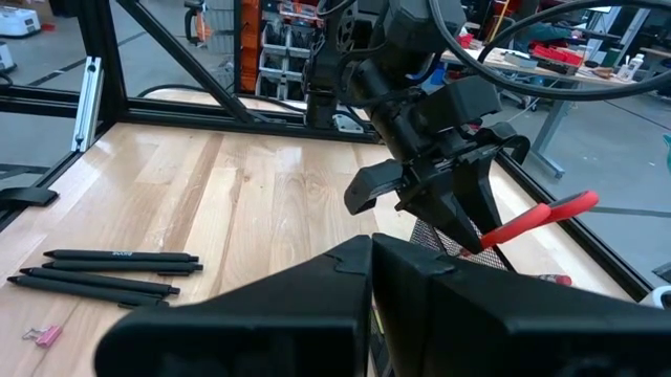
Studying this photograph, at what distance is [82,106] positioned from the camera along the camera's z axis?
1.667ft

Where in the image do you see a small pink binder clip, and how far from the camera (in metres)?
(42,335), 0.274 metres

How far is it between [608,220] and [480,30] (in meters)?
2.271

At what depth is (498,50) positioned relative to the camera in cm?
239.7

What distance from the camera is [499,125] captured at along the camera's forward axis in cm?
33.1

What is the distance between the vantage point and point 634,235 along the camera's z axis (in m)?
2.123

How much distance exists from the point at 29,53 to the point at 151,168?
3671mm

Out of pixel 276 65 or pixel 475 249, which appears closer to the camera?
pixel 475 249

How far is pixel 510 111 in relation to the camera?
3493 millimetres

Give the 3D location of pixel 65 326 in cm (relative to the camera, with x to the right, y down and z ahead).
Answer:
(-22.9, 11.6, 28.3)

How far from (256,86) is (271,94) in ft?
0.407

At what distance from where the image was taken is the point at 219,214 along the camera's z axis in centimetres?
43.2

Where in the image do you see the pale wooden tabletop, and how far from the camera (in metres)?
(241, 199), 0.464 metres

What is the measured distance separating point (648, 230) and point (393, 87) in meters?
2.752

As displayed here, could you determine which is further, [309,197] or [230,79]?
[230,79]

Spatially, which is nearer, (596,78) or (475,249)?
(475,249)

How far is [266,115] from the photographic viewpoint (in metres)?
0.664

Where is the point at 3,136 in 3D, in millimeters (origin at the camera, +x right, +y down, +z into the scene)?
(-1865, -294, 1882)

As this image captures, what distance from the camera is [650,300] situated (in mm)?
326
